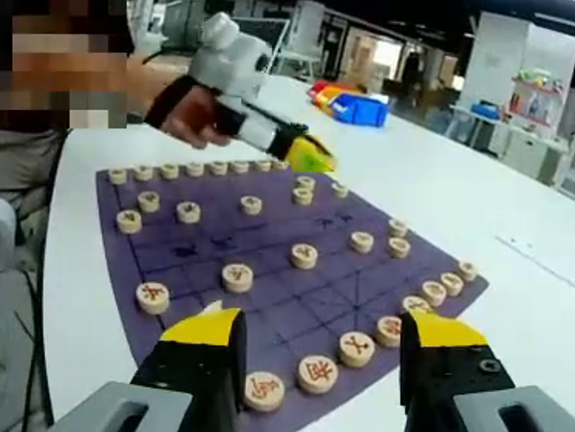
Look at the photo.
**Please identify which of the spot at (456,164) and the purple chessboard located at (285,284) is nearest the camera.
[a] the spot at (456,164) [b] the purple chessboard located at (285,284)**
b

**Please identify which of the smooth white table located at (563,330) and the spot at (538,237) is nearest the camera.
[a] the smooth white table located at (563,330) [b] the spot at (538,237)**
a

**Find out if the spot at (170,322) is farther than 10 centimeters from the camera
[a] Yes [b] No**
a

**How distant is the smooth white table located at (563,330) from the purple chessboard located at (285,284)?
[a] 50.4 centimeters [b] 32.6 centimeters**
b

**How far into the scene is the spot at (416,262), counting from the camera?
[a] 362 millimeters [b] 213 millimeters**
a

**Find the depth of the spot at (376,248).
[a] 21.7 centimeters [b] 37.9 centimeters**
b

